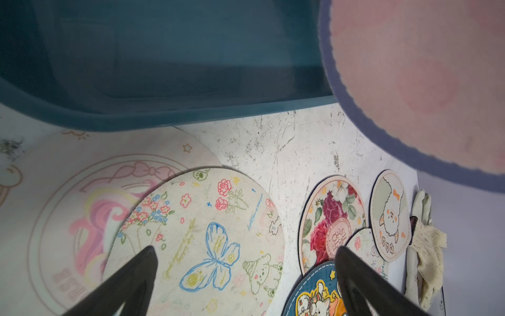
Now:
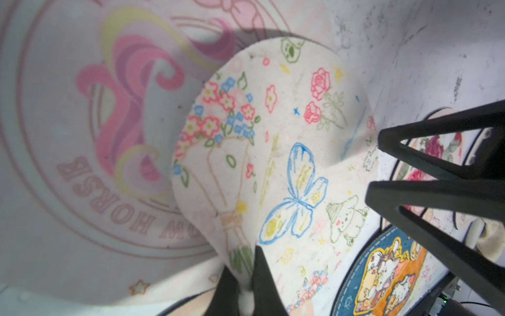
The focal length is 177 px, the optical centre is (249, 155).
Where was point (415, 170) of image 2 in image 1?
[319, 223]
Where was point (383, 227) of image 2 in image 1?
[304, 273]
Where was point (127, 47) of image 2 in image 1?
[97, 206]
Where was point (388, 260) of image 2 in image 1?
[318, 301]
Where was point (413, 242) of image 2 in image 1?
[338, 282]
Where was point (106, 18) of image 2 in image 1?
[87, 196]
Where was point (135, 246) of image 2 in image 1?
out of view
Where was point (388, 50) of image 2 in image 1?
[267, 158]
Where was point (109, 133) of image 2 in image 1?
[83, 252]
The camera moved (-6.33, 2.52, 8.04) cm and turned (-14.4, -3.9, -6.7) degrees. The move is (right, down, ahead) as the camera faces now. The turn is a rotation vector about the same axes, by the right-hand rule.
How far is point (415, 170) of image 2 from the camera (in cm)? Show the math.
In image 1: (319, 223)
Lens distortion: small
Without the rotation = (319, 223) rotated by (14.4, 3.9, 6.7) degrees = (322, 185)
Parallax in x = 322 - 415 = -93 px
Pixels from centre = 322 - 249 = 73 px
Depth = (focal length * move right - pixels from centre * move ahead) / parallax = (177 * (-6.33) - 73 * 8.04) / (-93) = (-1120.41 - 586.92) / (-93) = -1707.33 / (-93) = 18.4 cm
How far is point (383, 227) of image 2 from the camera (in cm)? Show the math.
In image 1: (304, 273)
Lens distortion: small, but non-square pixels can throw off triangulation
Depth by eye: about 18.6 cm
